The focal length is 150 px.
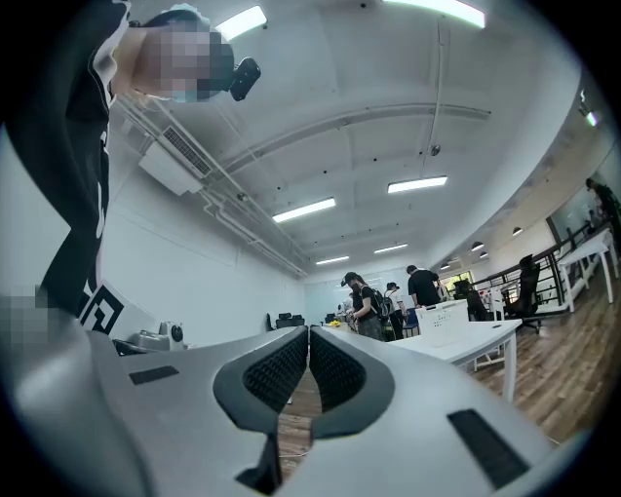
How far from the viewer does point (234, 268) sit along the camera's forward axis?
3080 mm

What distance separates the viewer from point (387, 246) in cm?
586.3

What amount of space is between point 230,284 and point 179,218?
1626 millimetres

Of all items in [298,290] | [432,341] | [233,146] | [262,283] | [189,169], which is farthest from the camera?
[298,290]

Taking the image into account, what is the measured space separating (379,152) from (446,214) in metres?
3.110

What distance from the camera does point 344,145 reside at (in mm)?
2306

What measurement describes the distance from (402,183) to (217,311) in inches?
157.41

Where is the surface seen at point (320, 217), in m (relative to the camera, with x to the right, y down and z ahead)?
(0.288, -0.911, 4.292)

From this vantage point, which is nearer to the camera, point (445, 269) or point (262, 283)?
point (262, 283)

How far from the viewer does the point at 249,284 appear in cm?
340.8

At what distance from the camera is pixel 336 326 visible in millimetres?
1647

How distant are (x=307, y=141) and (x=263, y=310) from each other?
396.4 centimetres

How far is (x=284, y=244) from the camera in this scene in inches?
204.65

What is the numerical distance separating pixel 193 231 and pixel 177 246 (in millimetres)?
425

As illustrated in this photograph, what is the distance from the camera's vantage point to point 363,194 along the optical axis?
138.33 inches

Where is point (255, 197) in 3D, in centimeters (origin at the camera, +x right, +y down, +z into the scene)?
(-128.1, -120.8, 324.2)

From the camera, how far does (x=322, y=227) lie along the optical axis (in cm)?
482.7

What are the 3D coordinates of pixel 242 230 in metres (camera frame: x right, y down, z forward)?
(-1.441, -0.385, 2.931)

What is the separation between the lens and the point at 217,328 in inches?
87.98

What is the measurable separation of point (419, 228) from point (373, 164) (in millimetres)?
4079

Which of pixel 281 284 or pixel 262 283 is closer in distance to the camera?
pixel 262 283

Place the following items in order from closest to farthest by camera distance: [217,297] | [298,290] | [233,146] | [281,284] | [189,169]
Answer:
[189,169]
[233,146]
[217,297]
[281,284]
[298,290]

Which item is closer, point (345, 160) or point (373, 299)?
point (373, 299)
